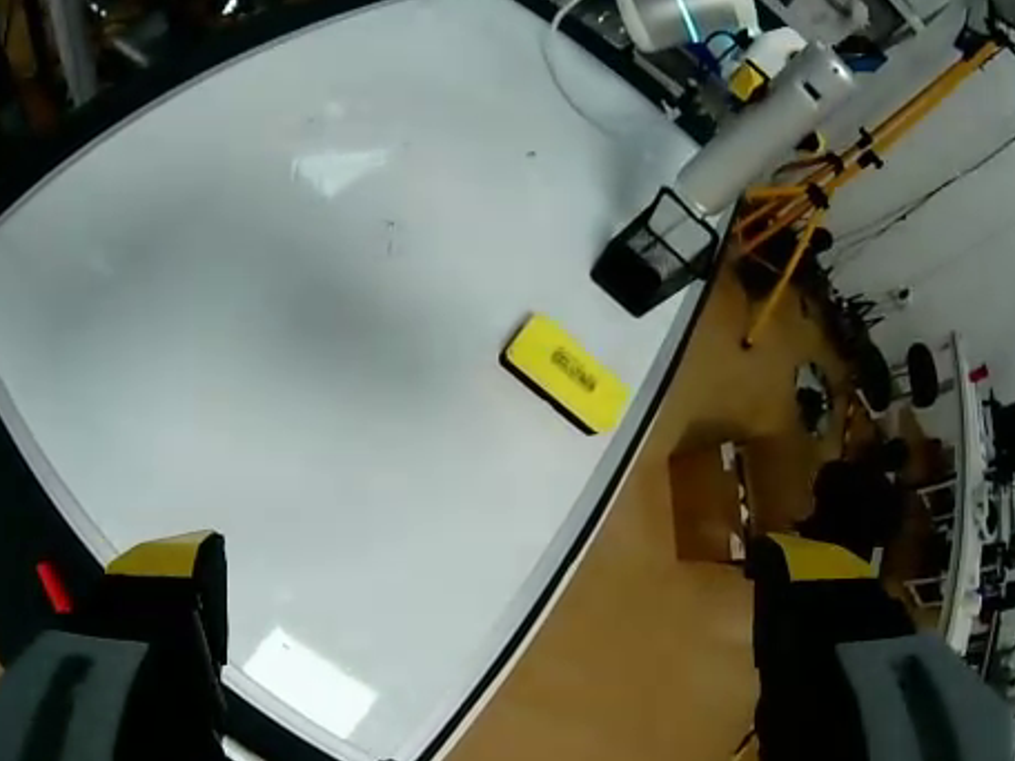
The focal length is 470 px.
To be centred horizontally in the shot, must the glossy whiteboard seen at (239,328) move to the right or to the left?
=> Right.
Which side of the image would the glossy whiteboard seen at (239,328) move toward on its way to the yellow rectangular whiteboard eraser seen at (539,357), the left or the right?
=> Right.
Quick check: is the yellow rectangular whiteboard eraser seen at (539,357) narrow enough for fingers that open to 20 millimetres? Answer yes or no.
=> No.
